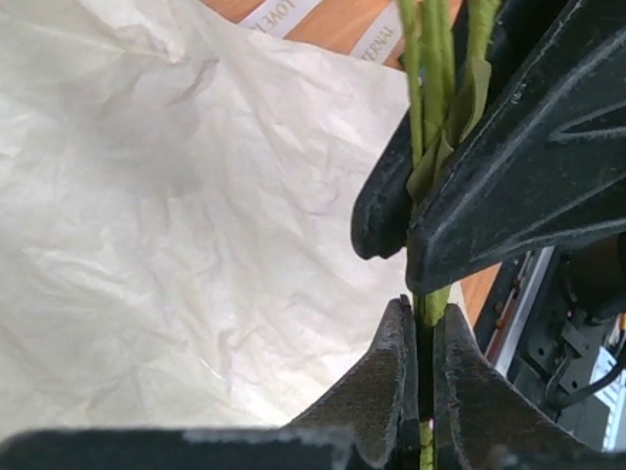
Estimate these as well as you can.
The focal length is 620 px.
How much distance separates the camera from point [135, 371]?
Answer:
Approximately 30.6 cm.
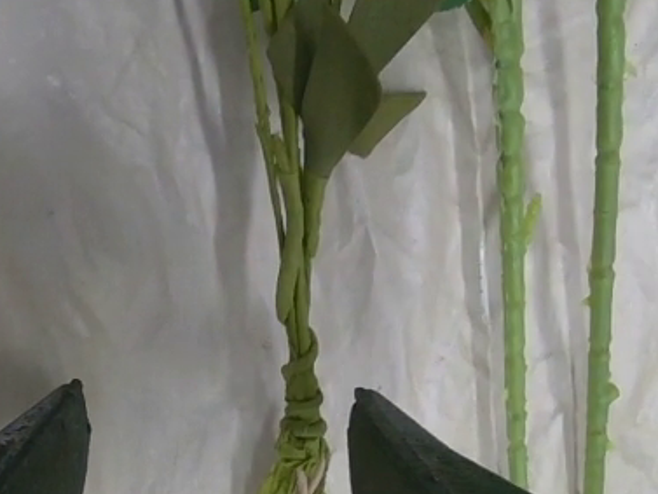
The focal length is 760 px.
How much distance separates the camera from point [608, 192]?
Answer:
Approximately 19.2 cm.
